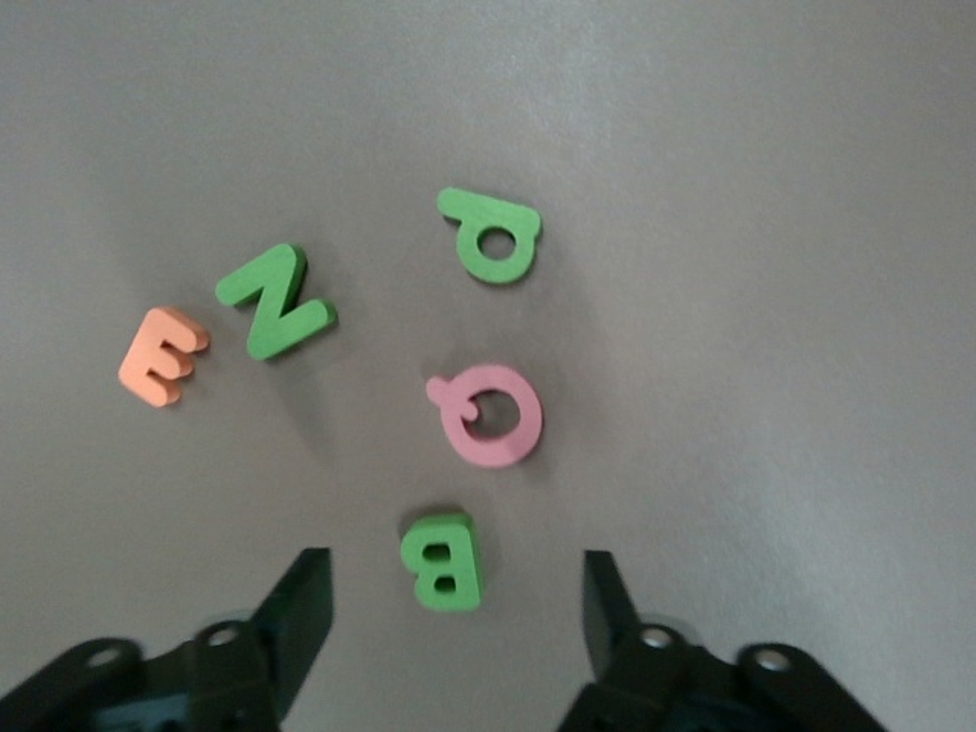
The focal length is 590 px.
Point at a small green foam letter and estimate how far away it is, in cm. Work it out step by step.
Position in the image: (438, 548)
Endpoints: (436, 516), (446, 610)
Apparent size = √((446 - 436)² + (610 - 516)²) = 95 px
Actual size ≈ 3.3 cm
Distance = focal length · actual size / apparent size = 590 · 3.3 / 95 = 20.5 cm
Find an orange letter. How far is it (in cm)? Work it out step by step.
Position in the image: (157, 359)
Endpoints: (141, 397), (184, 315)
Apparent size = √((184 - 141)² + (397 - 315)²) = 93 px
Actual size ≈ 3.3 cm
Distance = focal length · actual size / apparent size = 590 · 3.3 / 93 = 20.9 cm
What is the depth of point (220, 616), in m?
0.226
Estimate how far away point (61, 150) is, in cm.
20.2
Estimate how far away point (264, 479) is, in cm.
21.3
